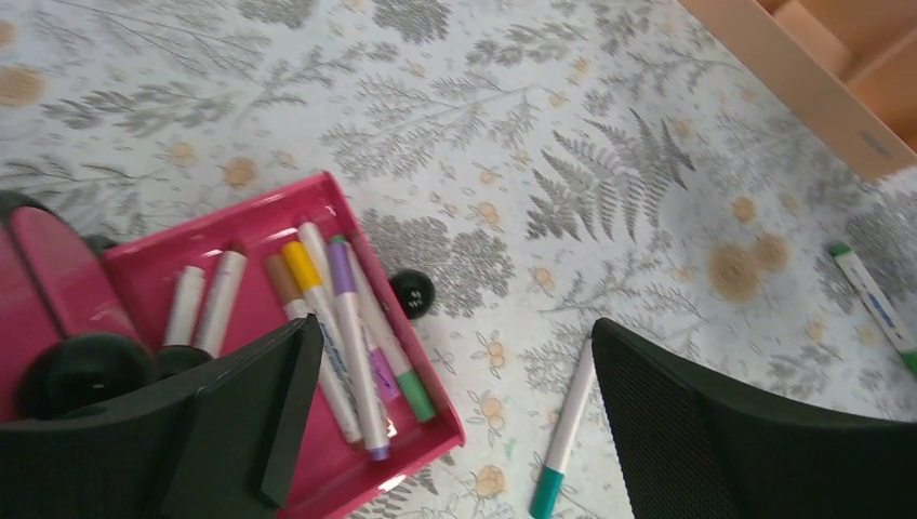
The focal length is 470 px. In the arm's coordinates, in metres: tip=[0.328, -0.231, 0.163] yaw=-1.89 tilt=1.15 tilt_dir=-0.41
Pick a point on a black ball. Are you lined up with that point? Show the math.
Black ball: pixel (412, 285)
Spot straight below the gripper: (415, 350)
Gap right in the picture ≈ -0.002 m
Gap up in the picture ≈ 0.037 m
Picture right, in the arm's axes = (cos(yaw), sin(yaw)) = (cos(-1.89), sin(-1.89)) = (-0.314, -0.949)
Picture up, in the arm's axes = (-sin(yaw), cos(yaw)) = (0.949, -0.314)
Move = gap right × picture right + gap up × picture up = -0.002 × (-0.314, -0.949) + 0.037 × (0.949, -0.314) = (0.036, -0.010) m
New position = tip + move = (0.328, -0.231) + (0.036, -0.010) = (0.364, -0.241) m
Distance to move = √(0.036² + (-0.010)²) = 0.037 m
Lined up (within 0.02 m)? 0.037 ≥ 0.02, so no
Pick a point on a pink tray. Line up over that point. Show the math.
Pink tray: pixel (339, 480)
Spot straight below the gripper: (415, 350)
Gap right in the picture ≈ -0.037 m
Gap up in the picture ≈ -0.070 m
Picture right, in the arm's axes = (cos(yaw), sin(yaw)) = (cos(-1.89), sin(-1.89)) = (-0.314, -0.949)
Picture up, in the arm's axes = (-sin(yaw), cos(yaw)) = (0.949, -0.314)
Move = gap right × picture right + gap up × picture up = -0.037 × (-0.314, -0.949) + (-0.070) × (0.949, -0.314) = (-0.055, 0.057) m
New position = tip + move = (0.328, -0.231) + (-0.055, 0.057) = (0.273, -0.174) m
Distance to move = √((-0.055)² + 0.057²) = 0.079 m
Lined up to begin with (within 0.02 m)? 0.079 ≥ 0.02, so no
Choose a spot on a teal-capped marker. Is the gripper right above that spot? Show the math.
Teal-capped marker: pixel (548, 486)
Spot straight below the gripper: (415, 350)
Gap right in the picture ≈ 0.089 m
Gap up in the picture ≈ -0.077 m
Picture right, in the arm's axes = (cos(yaw), sin(yaw)) = (cos(-1.89), sin(-1.89)) = (-0.314, -0.949)
Picture up, in the arm's axes = (-sin(yaw), cos(yaw)) = (0.949, -0.314)
Move = gap right × picture right + gap up × picture up = 0.089 × (-0.314, -0.949) + (-0.077) × (0.949, -0.314) = (-0.101, -0.060) m
New position = tip + move = (0.328, -0.231) + (-0.101, -0.060) = (0.227, -0.291) m
Distance to move = √((-0.101)² + (-0.060)²) = 0.117 m
Lined up (within 0.02 m)? 0.117 ≥ 0.02, so no
